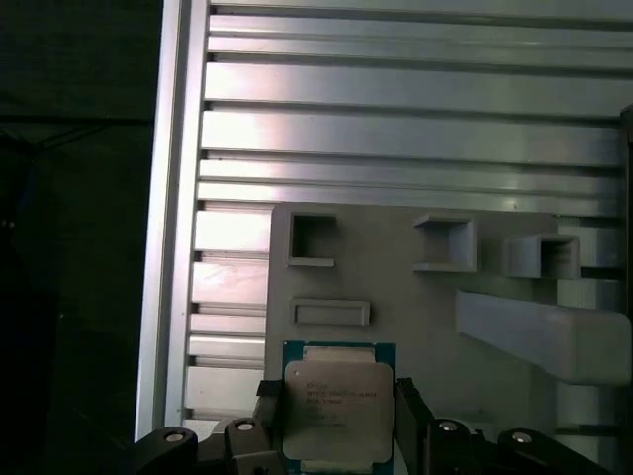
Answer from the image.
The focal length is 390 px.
| pixel (x=278, y=314) depth from viewpoint | 11.5 inches |
| pixel (x=153, y=114) or pixel (x=504, y=110) farther away | Pixel (x=153, y=114) |
| pixel (x=153, y=114) ↔ pixel (x=504, y=110) distance | 44.4 inches |
